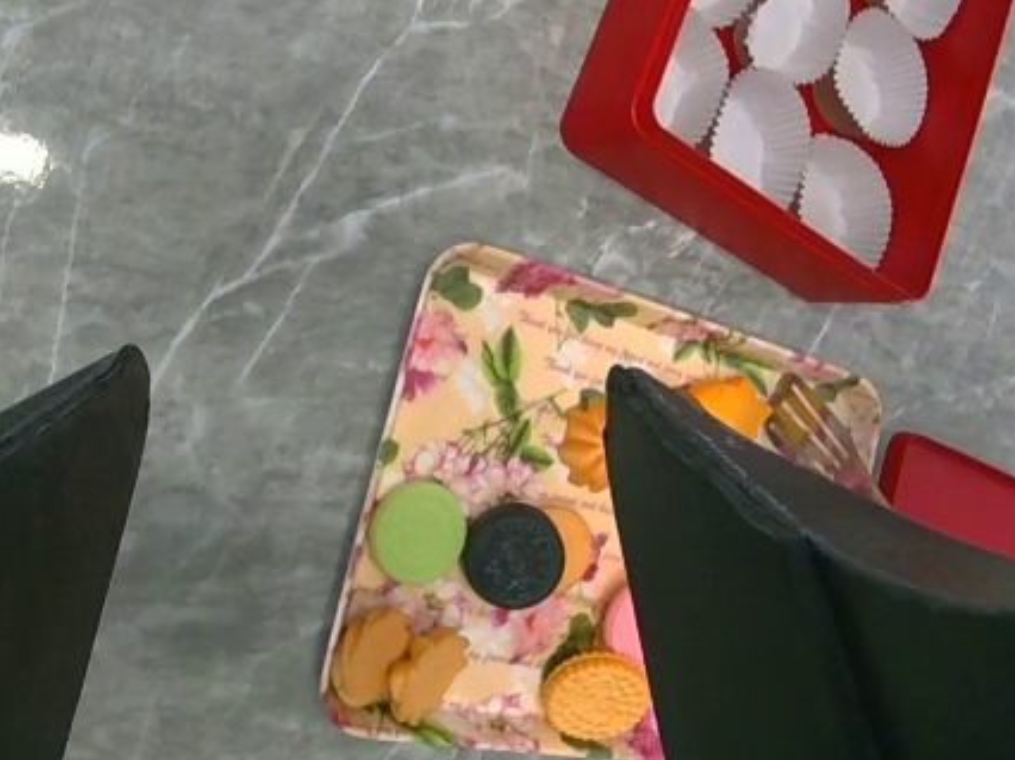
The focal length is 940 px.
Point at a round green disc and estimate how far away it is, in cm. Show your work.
Position in the image: (418, 527)
Edges: (381, 567), (454, 495)
Size in pixels = sqrt((454 - 381)**2 + (567 - 495)**2) = 103 px
True size ~ 4.3 cm
Depth = focal length * true size / size in pixels = 940 * 4.3 / 103 = 39.2 cm
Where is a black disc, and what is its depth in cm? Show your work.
Position in the image: (513, 551)
Edges: (512, 503), (512, 608)
Size in pixels = 608 - 503 = 105 px
True size ~ 4.5 cm
Depth = focal length * true size / size in pixels = 940 * 4.5 / 105 = 40.3 cm
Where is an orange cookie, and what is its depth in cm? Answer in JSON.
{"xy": [596, 694], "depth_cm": 42.1}
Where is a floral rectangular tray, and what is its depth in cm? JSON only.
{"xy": [518, 337], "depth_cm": 43.1}
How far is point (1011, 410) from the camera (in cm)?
59.7
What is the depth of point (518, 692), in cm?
42.9
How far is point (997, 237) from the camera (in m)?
0.593
